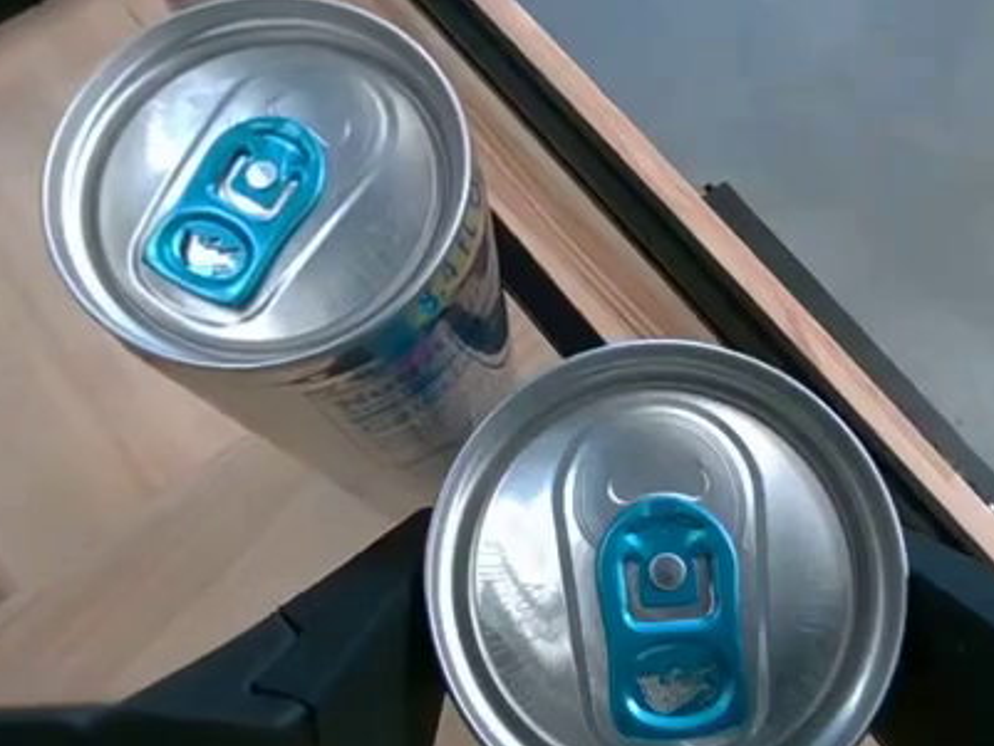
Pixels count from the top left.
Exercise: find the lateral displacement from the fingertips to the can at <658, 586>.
left by 0.3 cm
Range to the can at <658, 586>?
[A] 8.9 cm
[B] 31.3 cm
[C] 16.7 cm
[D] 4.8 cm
A
